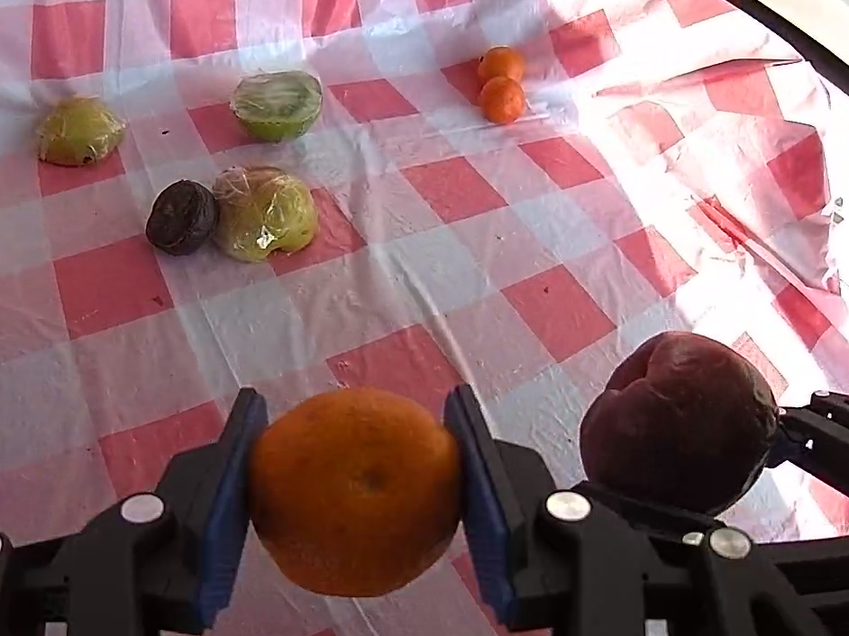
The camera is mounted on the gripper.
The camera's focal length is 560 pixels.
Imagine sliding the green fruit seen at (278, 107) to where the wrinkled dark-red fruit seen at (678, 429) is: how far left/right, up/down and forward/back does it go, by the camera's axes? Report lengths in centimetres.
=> right by 14.1 cm, down by 14.8 cm, back by 21.2 cm
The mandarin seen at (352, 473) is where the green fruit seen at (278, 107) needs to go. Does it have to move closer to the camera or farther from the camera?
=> closer
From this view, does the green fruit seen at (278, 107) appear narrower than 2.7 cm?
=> no
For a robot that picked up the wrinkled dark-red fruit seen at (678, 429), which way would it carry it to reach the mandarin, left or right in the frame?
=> left
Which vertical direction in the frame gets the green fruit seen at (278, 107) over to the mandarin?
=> down
